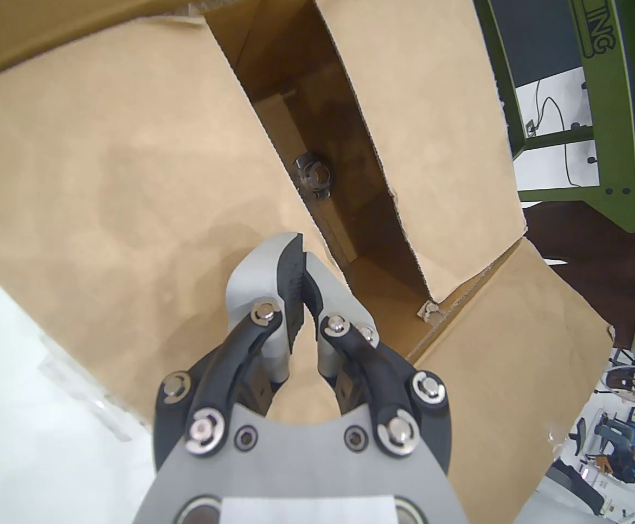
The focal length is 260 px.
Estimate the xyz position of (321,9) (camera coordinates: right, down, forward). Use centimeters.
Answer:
(0.3, -14.1, 13.4)

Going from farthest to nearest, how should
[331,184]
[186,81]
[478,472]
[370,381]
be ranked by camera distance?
[331,184], [478,472], [186,81], [370,381]

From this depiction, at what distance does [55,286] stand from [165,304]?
3.8 centimetres

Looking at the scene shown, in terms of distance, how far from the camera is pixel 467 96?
7.22 inches

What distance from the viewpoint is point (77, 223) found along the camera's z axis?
0.277 ft

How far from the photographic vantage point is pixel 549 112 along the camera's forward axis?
5.933 feet

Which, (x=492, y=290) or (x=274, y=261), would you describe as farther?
(x=492, y=290)

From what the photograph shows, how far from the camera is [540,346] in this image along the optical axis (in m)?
0.21

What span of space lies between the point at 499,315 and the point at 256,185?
213 millimetres

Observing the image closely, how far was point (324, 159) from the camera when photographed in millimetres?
292

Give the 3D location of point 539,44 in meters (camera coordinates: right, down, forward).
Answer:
(0.647, -0.627, 0.686)

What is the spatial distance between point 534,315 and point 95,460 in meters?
0.43

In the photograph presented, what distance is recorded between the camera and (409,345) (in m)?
0.20

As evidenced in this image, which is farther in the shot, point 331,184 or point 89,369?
point 331,184

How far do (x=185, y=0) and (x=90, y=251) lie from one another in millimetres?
106

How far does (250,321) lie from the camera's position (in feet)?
0.28

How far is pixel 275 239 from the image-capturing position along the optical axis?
4.41 inches

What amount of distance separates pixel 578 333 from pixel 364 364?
253 millimetres

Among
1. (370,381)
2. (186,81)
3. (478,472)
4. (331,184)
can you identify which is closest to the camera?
(370,381)

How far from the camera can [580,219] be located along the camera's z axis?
604mm

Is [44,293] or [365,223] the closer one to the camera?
[44,293]

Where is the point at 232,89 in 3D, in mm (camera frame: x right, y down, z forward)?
(-35, -72, 102)

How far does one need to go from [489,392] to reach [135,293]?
23.0cm
